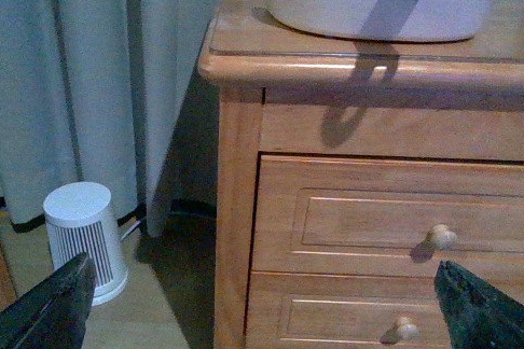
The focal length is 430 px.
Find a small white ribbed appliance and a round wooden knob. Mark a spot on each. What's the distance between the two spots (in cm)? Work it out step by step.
Small white ribbed appliance: at (85, 237), depth ≈ 72.3 cm
Round wooden knob: at (440, 237), depth ≈ 43.1 cm
Difference in the image plane ≈ 45.3 cm
Depth difference = 72.3 − 43.1 = 29.2 cm
Straight-line distance = √(difference in the image plane² + depth difference²) = √(45.3² + 29.2²) = 53.9 cm
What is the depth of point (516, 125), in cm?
37.2
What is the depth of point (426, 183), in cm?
40.6
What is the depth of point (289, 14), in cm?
41.5
